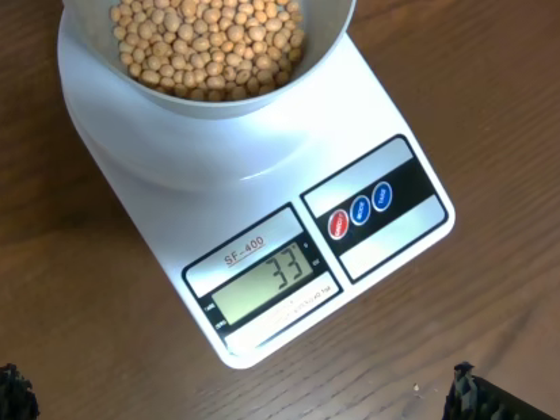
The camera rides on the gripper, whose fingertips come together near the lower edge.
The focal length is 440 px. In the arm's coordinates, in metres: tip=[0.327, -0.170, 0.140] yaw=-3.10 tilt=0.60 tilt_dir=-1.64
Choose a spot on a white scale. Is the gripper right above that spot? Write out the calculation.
White scale: pixel (285, 201)
Where the gripper would land: (219, 346)
Gap right in the image ≈ 0.033 m
Gap up in the image ≈ 0.075 m
Image right, in the arm's axes = (cos(yaw), sin(yaw)) = (cos(-3.10), sin(-3.10)) = (-0.999, -0.042)
Image up, in the arm's axes = (-sin(yaw), cos(yaw)) = (0.042, -0.999)
Move = gap right × image right + gap up × image up = 0.033 × (-0.999, -0.042) + 0.075 × (0.042, -0.999) = (-0.030, -0.076) m
Goal = tip + move = (0.327, -0.170) + (-0.030, -0.076) = (0.297, -0.246) m
Length of the move = √((-0.030)² + (-0.076)²) = 0.082 m
Lined up (within 0.02 m)? 0.082 ≥ 0.02, so no
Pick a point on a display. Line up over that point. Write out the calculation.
Display: pixel (280, 271)
Where the gripper would land: (219, 346)
Gap right in the image ≈ 0.031 m
Gap up in the image ≈ 0.039 m
Image right, in the arm's axes = (cos(yaw), sin(yaw)) = (cos(-3.10), sin(-3.10)) = (-0.999, -0.042)
Image up, in the arm's axes = (-sin(yaw), cos(yaw)) = (0.042, -0.999)
Move = gap right × image right + gap up × image up = 0.031 × (-0.999, -0.042) + 0.039 × (0.042, -0.999) = (-0.029, -0.040) m
Goal = tip + move = (0.327, -0.170) + (-0.029, -0.040) = (0.298, -0.210) m
Length of the move = √((-0.029)² + (-0.040)²) = 0.049 m
Lined up before moving (within 0.02 m)? 0.049 ≥ 0.02, so no
